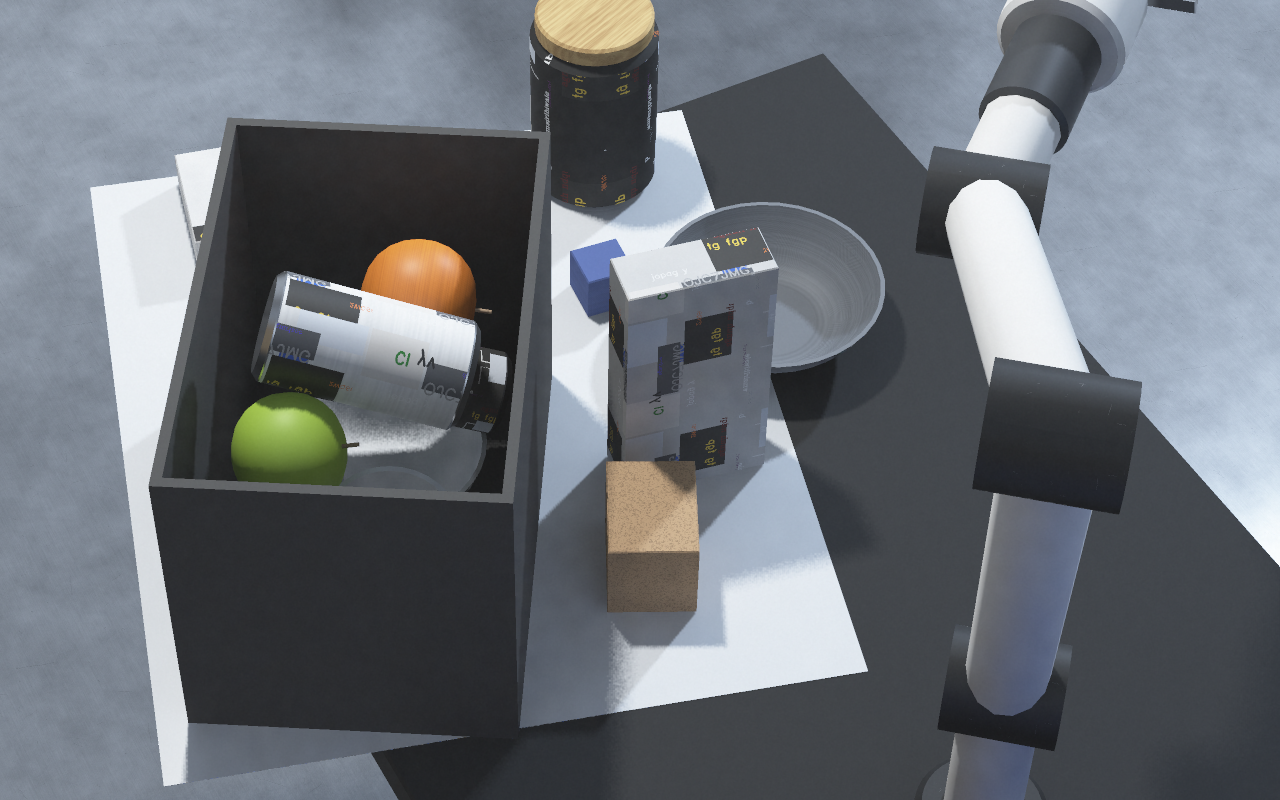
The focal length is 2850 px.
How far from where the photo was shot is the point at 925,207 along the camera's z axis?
1.541 meters

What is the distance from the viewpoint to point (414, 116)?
3.126m

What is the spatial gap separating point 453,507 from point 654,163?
542mm

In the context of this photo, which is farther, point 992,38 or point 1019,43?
point 992,38

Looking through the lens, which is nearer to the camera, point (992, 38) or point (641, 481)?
point (641, 481)

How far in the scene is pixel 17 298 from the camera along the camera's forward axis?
292.9cm

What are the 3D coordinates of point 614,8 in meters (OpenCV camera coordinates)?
(-0.017, -0.268, 1.949)

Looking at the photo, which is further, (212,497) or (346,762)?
(346,762)

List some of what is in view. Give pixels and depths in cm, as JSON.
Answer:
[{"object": "can", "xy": [366, 350], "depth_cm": 162.4}]

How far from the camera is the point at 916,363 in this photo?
1.933 meters

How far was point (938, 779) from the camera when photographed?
166.2 cm

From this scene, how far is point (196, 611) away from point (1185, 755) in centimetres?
59.7

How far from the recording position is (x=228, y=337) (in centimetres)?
176.4

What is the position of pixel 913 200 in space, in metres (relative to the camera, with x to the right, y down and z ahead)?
(0.196, -0.143, 2.041)

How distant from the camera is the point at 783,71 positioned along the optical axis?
6.995 ft

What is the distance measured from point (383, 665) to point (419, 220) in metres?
0.304

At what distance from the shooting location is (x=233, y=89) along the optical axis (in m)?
3.151

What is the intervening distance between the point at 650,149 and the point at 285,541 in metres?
0.538
